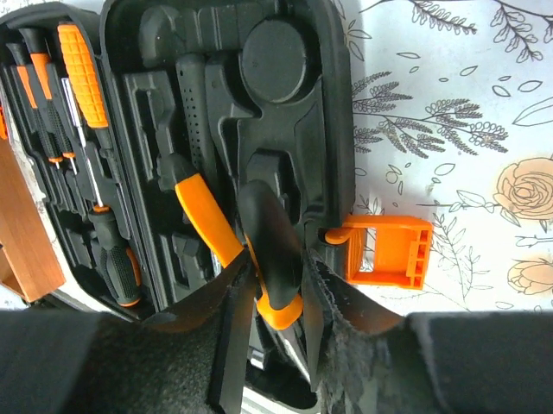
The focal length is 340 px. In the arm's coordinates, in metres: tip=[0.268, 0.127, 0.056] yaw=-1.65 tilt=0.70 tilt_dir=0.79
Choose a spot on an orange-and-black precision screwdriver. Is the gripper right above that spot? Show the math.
Orange-and-black precision screwdriver: at (20, 53)
Spot straight below the gripper: (329, 211)
Gap right in the image ≈ -0.247 m
Gap up in the image ≈ 0.081 m
Image right, in the arm's axes = (cos(yaw), sin(yaw)) = (cos(-1.65), sin(-1.65)) = (-0.079, -0.997)
Image up, in the arm's axes = (-sin(yaw), cos(yaw)) = (0.997, -0.079)
Move = gap right × image right + gap up × image up = -0.247 × (-0.079, -0.997) + 0.081 × (0.997, -0.079) = (0.100, 0.240) m
Goal = tip + move = (0.268, 0.127) + (0.100, 0.240) = (0.368, 0.367) m
Distance to move = √(0.100² + 0.240²) = 0.260 m
Lined up (within 0.02 m)? 0.260 ≥ 0.02, so no
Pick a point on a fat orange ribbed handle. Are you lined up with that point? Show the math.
Fat orange ribbed handle: at (78, 59)
Spot straight below the gripper: (329, 211)
Gap right in the image ≈ -0.155 m
Gap up in the image ≈ 0.077 m
Image right, in the arm's axes = (cos(yaw), sin(yaw)) = (cos(-1.65), sin(-1.65)) = (-0.079, -0.997)
Image up, in the arm's axes = (-sin(yaw), cos(yaw)) = (0.997, -0.079)
Move = gap right × image right + gap up × image up = -0.155 × (-0.079, -0.997) + 0.077 × (0.997, -0.079) = (0.089, 0.148) m
Goal = tip + move = (0.268, 0.127) + (0.089, 0.148) = (0.357, 0.275) m
Distance to move = √(0.089² + 0.148²) = 0.173 m
Lined up (within 0.02 m)? 0.173 ≥ 0.02, so no
